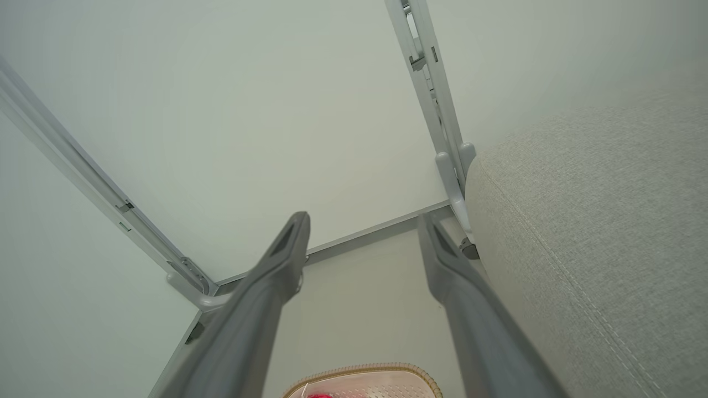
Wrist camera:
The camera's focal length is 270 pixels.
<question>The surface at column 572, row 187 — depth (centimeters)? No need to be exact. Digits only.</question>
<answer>30</answer>
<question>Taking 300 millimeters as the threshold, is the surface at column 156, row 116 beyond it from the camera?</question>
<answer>yes</answer>
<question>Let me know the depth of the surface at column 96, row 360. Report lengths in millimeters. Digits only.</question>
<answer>628</answer>
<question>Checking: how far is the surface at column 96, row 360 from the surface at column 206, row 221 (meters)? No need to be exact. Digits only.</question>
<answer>0.45</answer>
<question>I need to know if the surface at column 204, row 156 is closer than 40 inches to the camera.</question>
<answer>yes</answer>
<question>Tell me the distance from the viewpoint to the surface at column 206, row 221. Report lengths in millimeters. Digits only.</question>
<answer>911</answer>
